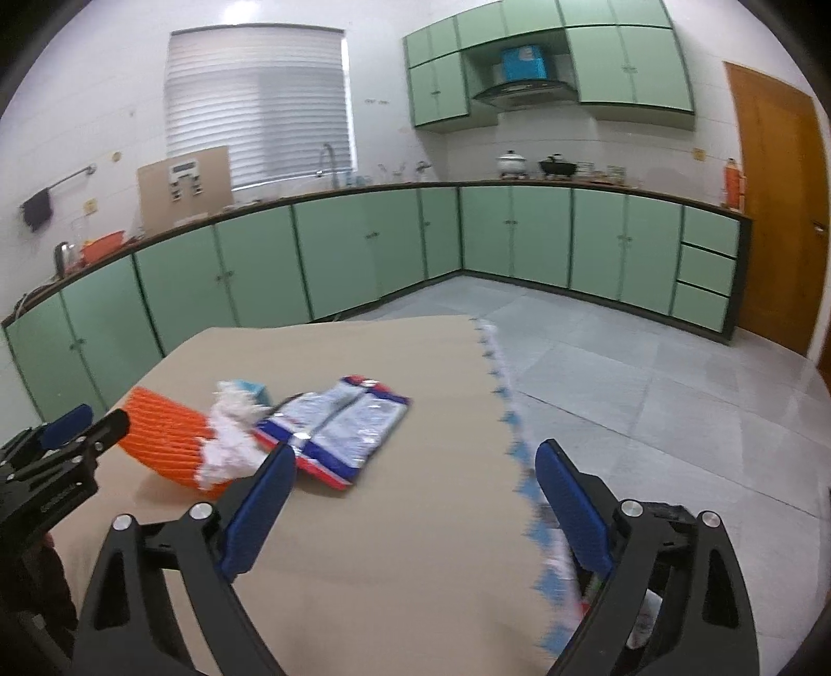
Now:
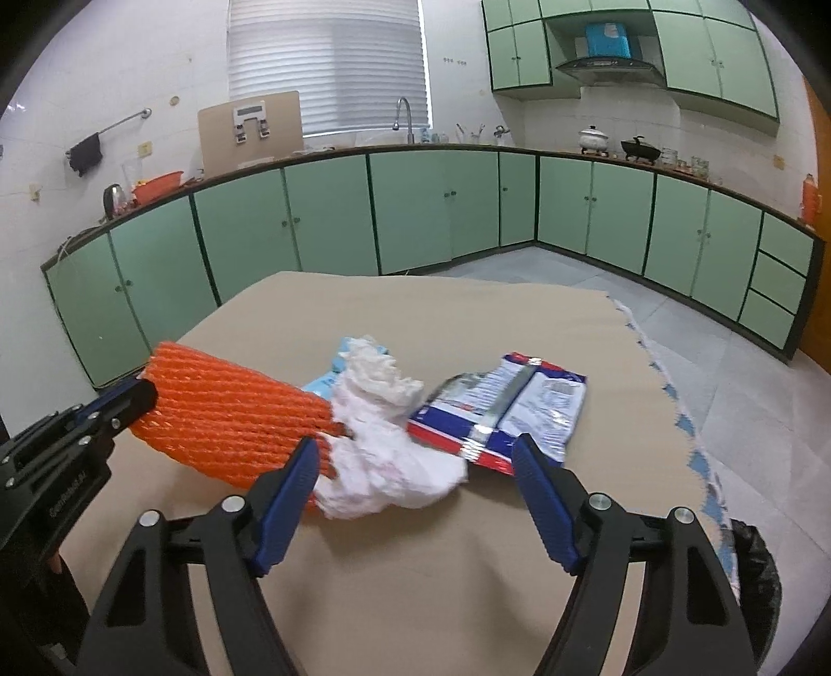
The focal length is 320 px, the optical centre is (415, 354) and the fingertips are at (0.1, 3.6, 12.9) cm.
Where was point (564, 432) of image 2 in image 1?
[368, 445]
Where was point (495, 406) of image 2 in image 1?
[315, 421]
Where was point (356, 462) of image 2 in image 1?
[216, 450]
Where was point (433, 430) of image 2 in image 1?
[269, 439]
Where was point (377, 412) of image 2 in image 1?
[233, 424]
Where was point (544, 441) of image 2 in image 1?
[347, 451]
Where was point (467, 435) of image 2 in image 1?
[288, 442]
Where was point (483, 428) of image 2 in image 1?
[301, 437]
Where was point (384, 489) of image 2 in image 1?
[230, 463]
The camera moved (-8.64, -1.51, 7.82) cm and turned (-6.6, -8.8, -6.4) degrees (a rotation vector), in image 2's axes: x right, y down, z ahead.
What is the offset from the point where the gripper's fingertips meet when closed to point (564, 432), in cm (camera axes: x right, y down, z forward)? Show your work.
Same point in image 1: (368, 445)
Lens distortion: too large to triangulate
Depth by eye ~ 17.3 cm
Right of the camera ~ 8.9 cm
Down from the camera ~ 4.7 cm
From the fingertips = (right, down, depth) - fingertips = (8.9, 4.7, 17.3) - (0.1, 3.6, 12.9) = (8.8, 1.1, 4.4) cm
If I closed now, would that point be between the fingertips? no
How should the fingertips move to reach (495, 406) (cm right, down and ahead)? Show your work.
Same point in image 1: (315, 421)
Lens distortion: small
Corrected for the turn = (315, 421) rotated by (6.6, 8.8, 6.4) degrees = (363, 373)
Shift in x = 363 - 495 = -132 px
Pixels from centre = 363 - 415 = -52 px
Depth = (focal length * move right - pixels from centre * move ahead) / shift = (320 * (-8.64) - (-52) * 7.82) / (-132) = (-2764.8 - (-406.64)) / (-132) = -2358.16 / (-132) = 17.9 cm
Right of the camera ~ 4.6 cm
Down from the camera ~ 3.0 cm
From the fingertips = (right, down, depth) - fingertips = (4.6, 3.0, 17.9) - (0.1, 3.6, 12.9) = (4.5, -0.6, 5.0) cm
If I closed now, would that point be between the fingertips? no
